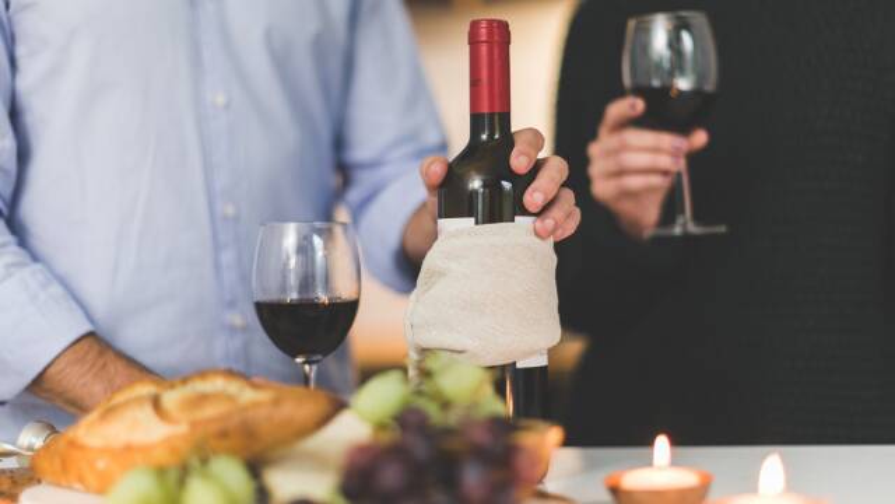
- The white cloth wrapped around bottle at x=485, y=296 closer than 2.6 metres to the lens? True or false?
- true
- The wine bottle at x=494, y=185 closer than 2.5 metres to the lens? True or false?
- true
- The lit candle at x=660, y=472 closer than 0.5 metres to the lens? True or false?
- false
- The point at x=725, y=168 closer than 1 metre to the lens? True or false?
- false
